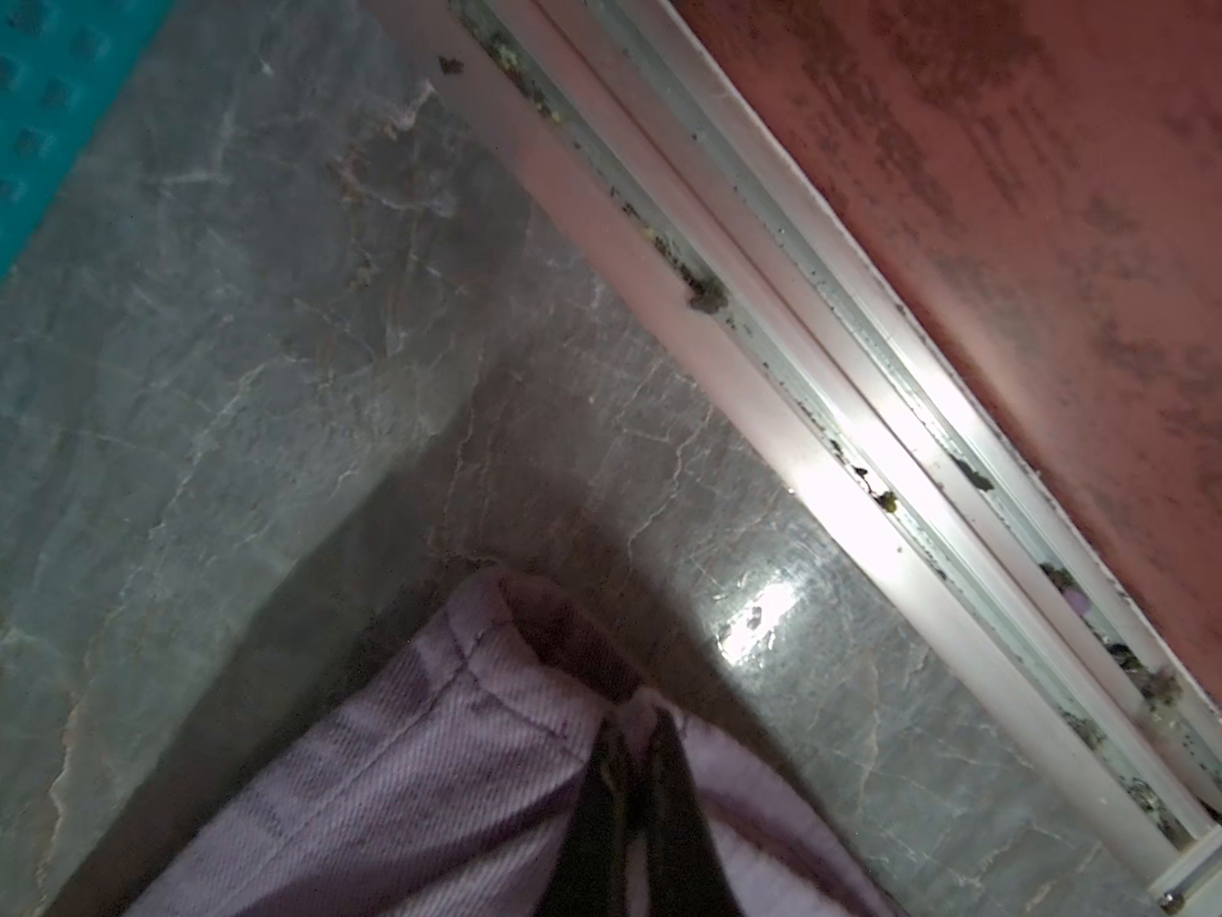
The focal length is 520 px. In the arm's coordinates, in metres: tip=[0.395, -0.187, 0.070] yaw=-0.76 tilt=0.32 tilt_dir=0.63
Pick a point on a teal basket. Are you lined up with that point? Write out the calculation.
Teal basket: pixel (11, 72)
Where the gripper would land: (610, 605)
Offset right in the image ≈ -0.103 m
Offset up in the image ≈ 0.111 m
Image right, in the arm's axes = (cos(yaw), sin(yaw)) = (cos(-0.76), sin(-0.76)) = (0.725, -0.689)
Image up, in the arm's axes = (-sin(yaw), cos(yaw)) = (0.689, 0.725)
Move = offset right · image right + offset up · image up = -0.103 · (0.725, -0.689) + 0.111 · (0.689, 0.725) = (0.002, 0.151) m
Target = tip + move = (0.395, -0.187) + (0.002, 0.151) = (0.397, -0.036) m
Length of the move = √(0.002² + 0.151²) = 0.151 m
Lined up (within 0.02 m)? 0.151 ≥ 0.02, so no
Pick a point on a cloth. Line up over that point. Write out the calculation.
Cloth: pixel (402, 818)
Where the gripper would land: (610, 605)
Offset right in the image ≈ -0.053 m
Offset up in the image ≈ -0.040 m
Image right, in the arm's axes = (cos(yaw), sin(yaw)) = (cos(-0.76), sin(-0.76)) = (0.725, -0.689)
Image up, in the arm's axes = (-sin(yaw), cos(yaw)) = (0.689, 0.725)
Move = offset right · image right + offset up · image up = -0.053 · (0.725, -0.689) + (-0.040) · (0.689, 0.725) = (-0.066, 0.008) m
Target = tip + move = (0.395, -0.187) + (-0.066, 0.008) = (0.329, -0.179) m
Length of the move = √((-0.066)² + 0.008²) = 0.066 m
Already lined up (within 0.02 m)? 0.066 ≥ 0.02, so no
